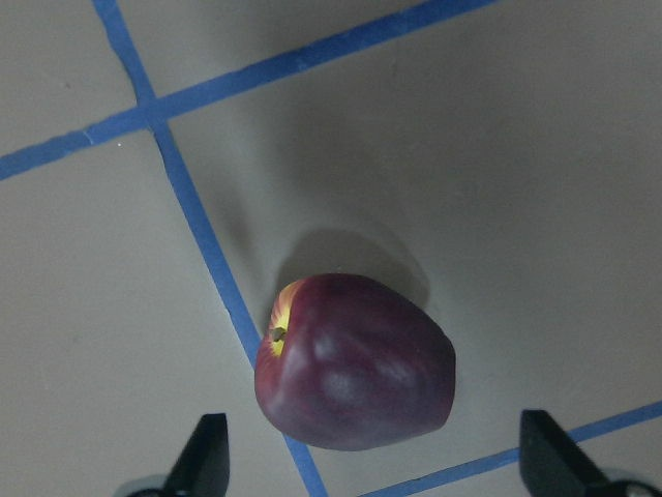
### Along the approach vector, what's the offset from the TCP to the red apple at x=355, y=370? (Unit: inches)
Roughly 0.8 in ahead of the tips.

